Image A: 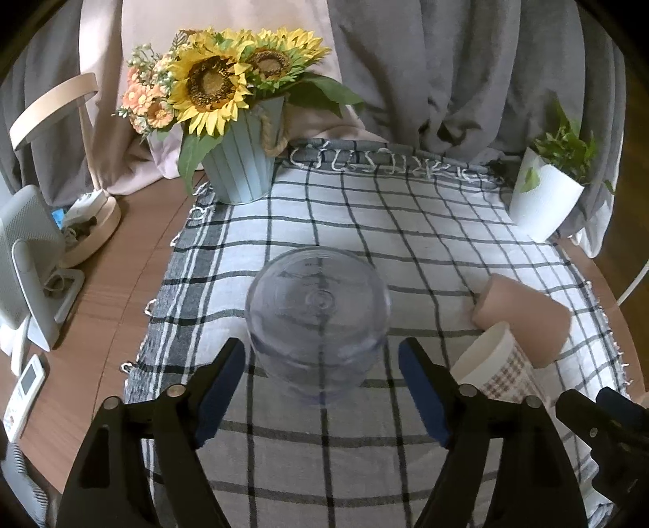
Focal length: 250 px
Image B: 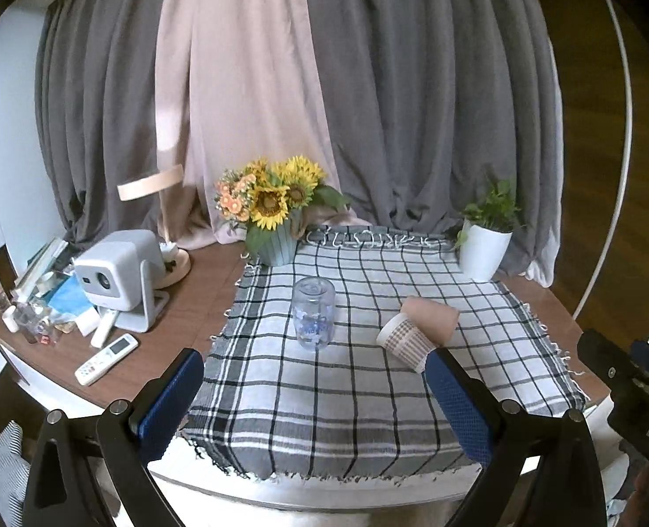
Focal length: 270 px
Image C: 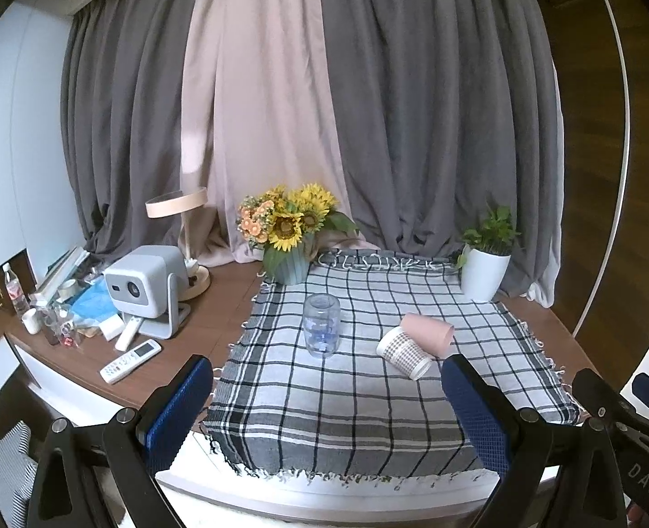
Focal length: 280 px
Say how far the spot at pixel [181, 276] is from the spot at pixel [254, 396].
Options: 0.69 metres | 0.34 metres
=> 0.34 metres
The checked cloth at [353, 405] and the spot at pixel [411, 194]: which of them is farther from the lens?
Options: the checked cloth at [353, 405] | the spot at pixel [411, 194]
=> the spot at pixel [411, 194]
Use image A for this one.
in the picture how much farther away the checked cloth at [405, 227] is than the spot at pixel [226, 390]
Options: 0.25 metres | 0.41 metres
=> 0.25 metres
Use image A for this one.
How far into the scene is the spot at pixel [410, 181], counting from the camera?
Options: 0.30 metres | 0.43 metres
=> 0.43 metres
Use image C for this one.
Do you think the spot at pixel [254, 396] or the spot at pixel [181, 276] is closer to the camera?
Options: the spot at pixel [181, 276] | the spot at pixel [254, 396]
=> the spot at pixel [254, 396]
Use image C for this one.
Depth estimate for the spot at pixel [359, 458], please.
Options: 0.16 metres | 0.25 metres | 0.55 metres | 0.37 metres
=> 0.37 metres
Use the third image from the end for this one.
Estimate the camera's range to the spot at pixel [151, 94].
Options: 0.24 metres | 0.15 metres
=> 0.15 metres
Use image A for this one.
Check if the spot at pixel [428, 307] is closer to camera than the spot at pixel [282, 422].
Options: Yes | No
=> No
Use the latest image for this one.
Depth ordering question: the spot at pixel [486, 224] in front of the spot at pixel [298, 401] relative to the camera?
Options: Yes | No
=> No
